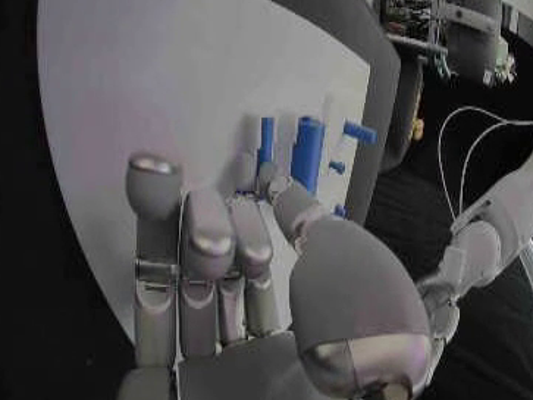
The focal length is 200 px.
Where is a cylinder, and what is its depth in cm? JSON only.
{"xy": [307, 149], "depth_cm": 15.4}
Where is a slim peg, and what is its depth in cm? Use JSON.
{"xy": [266, 136], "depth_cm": 12.7}
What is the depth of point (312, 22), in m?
0.144
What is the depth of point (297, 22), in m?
0.131
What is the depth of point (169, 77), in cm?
8.0
